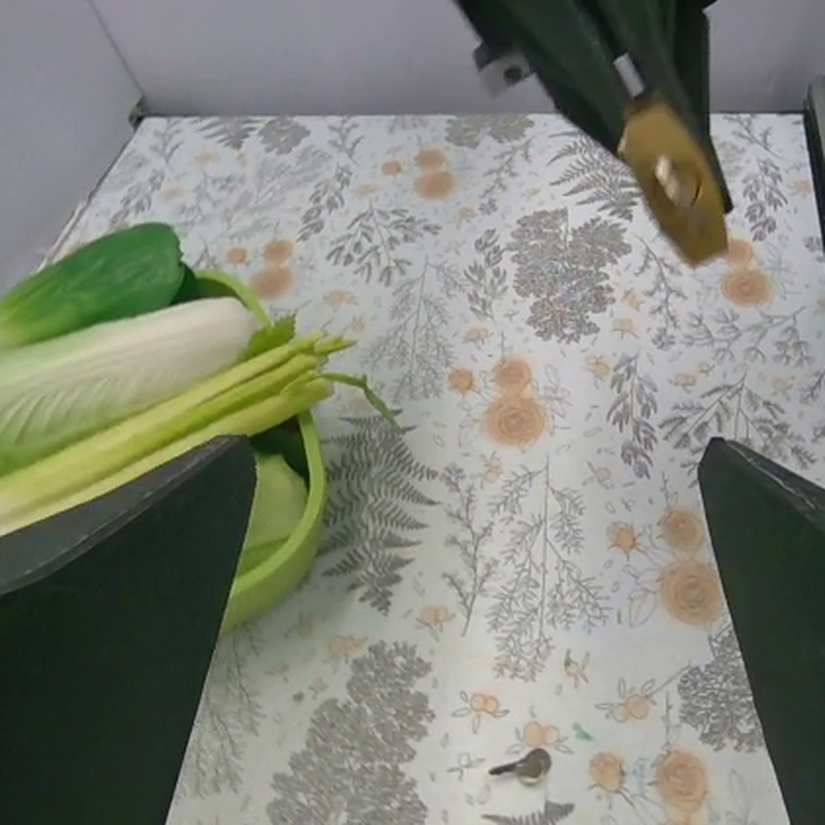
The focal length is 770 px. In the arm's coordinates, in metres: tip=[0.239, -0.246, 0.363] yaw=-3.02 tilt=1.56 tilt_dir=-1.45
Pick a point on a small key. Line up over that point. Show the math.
Small key: pixel (532, 767)
Going straight down, the gripper lands at: (555, 790)
Offset right in the image: about -0.012 m
Offset up in the image: about 0.012 m
Image right, in the arm's axes = (cos(yaw), sin(yaw)) = (cos(-3.02), sin(-3.02)) = (-0.993, -0.121)
Image up, in the arm's axes = (-sin(yaw), cos(yaw)) = (0.121, -0.993)
Move = offset right * image right + offset up * image up = -0.012 * (-0.993, -0.121) + 0.012 * (0.121, -0.993) = (0.013, -0.010) m
Target = tip + move = (0.239, -0.246) + (0.013, -0.010) = (0.252, -0.256) m
Length of the move = sqrt(0.013^2 + (-0.010)^2) = 0.016 m
Lined up before moving (within 0.02 m)? 0.016 < 0.02, so yes
